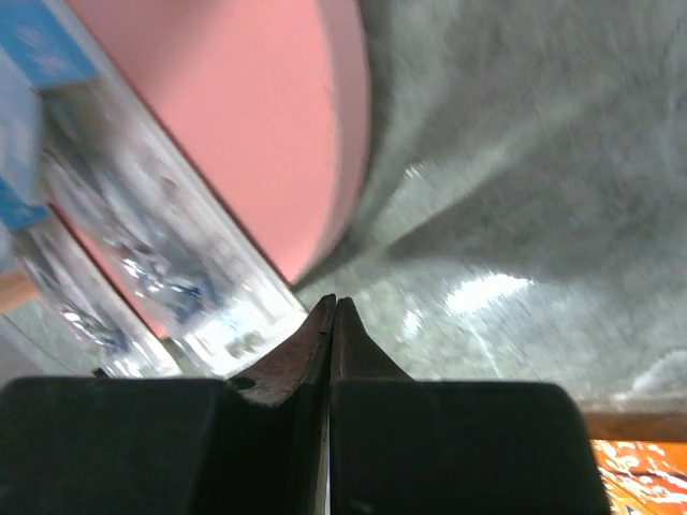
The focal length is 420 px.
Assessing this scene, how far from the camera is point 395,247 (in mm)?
151

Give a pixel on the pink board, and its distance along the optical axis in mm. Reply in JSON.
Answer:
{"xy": [248, 119], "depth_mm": 121}

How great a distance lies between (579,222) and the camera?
0.368 ft

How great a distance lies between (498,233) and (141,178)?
132mm

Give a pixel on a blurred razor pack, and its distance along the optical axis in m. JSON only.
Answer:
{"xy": [141, 247], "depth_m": 0.183}

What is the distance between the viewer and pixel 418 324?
164 mm

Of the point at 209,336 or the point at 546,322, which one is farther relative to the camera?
the point at 209,336

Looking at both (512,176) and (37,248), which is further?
(37,248)

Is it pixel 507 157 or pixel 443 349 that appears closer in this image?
pixel 507 157

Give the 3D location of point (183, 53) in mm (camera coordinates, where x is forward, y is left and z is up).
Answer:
(120, 48, 58)

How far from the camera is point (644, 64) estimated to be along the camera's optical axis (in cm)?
8.9

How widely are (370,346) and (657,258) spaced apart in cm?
7.6

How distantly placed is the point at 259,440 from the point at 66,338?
582 mm

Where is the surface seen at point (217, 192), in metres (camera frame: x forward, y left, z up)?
(0.145, 0.046, 0.022)

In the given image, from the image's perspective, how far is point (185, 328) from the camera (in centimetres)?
20.0

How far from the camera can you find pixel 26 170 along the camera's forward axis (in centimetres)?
17.1

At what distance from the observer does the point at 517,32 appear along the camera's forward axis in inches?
3.88

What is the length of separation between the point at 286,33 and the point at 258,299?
9.4 centimetres

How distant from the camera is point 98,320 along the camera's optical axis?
266 millimetres
